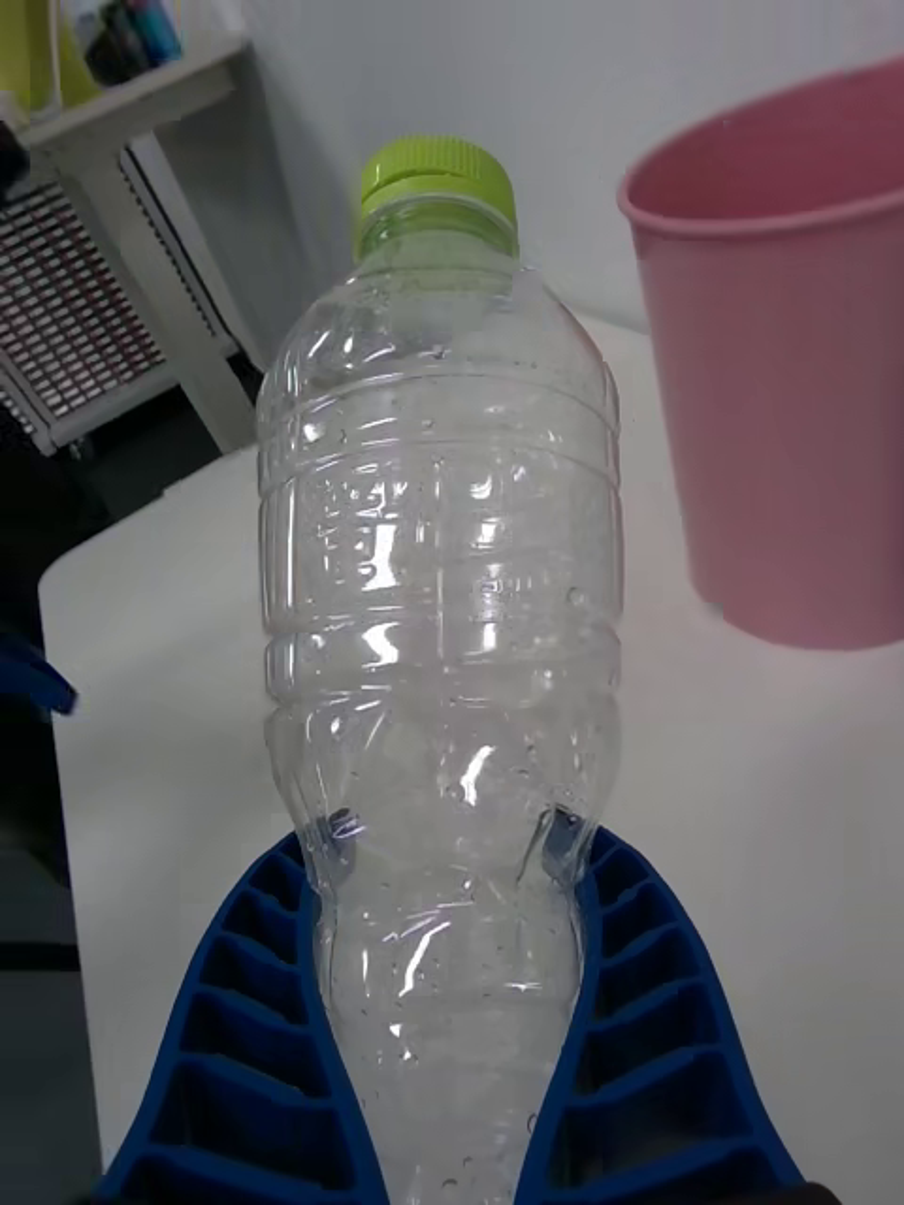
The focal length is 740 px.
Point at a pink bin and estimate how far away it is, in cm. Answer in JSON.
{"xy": [791, 396], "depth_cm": 28.8}
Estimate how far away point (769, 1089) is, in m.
0.259
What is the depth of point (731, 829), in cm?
32.9
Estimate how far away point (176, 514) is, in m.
0.724
